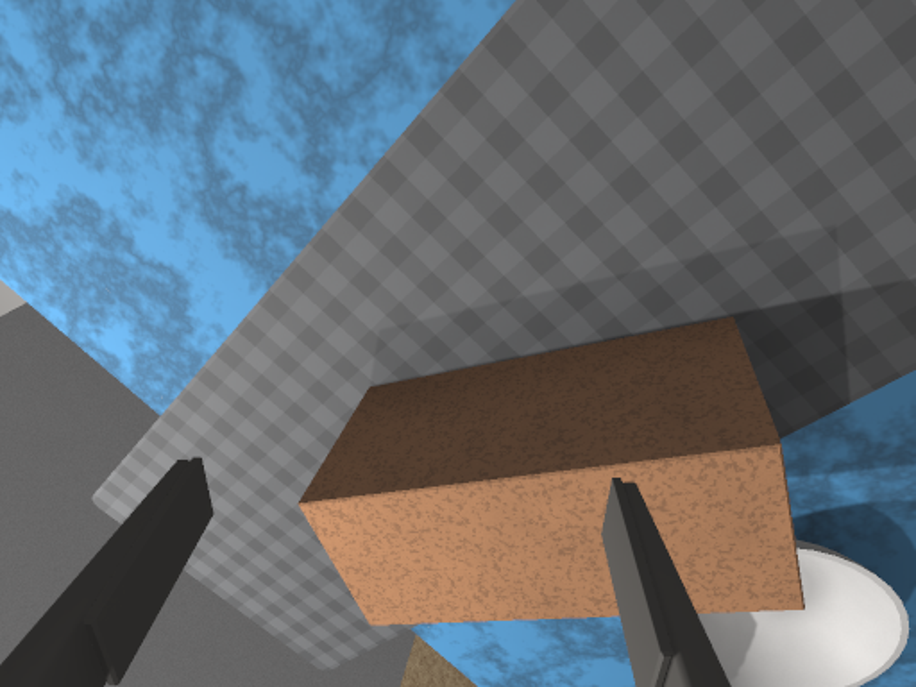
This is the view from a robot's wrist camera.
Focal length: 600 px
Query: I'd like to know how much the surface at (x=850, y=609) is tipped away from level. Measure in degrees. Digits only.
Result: 42
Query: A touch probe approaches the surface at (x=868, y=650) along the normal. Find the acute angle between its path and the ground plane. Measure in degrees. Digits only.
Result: 32
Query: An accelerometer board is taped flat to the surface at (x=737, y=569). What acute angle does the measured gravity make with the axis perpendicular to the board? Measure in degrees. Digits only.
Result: 0
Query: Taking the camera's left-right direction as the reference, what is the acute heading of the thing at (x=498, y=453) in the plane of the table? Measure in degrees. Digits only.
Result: 20
